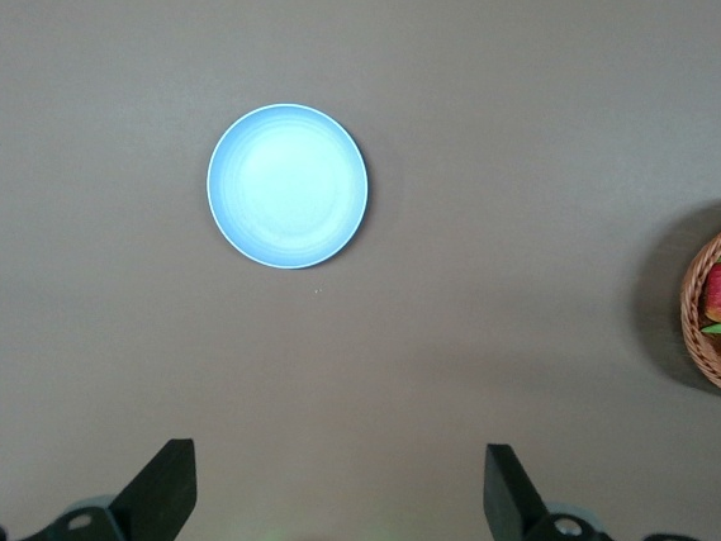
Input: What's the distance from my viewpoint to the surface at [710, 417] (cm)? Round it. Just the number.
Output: 64
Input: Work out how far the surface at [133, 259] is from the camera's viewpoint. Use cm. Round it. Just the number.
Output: 66
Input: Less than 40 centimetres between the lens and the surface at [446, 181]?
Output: No
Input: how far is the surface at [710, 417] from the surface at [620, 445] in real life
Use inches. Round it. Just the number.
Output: 5
